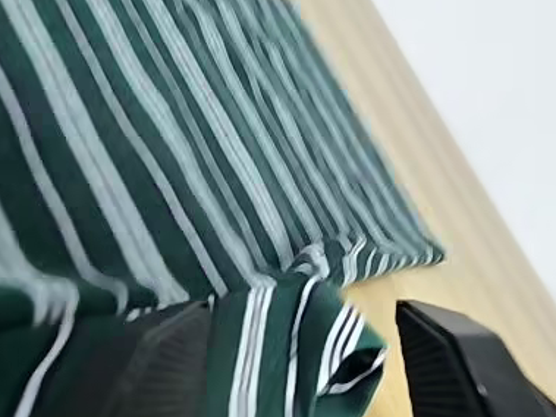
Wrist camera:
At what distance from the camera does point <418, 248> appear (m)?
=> 0.378 m
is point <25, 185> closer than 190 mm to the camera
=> yes
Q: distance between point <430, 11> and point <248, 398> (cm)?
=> 64.5 cm
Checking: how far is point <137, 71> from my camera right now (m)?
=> 0.229 m
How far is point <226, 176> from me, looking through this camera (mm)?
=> 234 mm
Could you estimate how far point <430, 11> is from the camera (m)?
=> 0.664 m
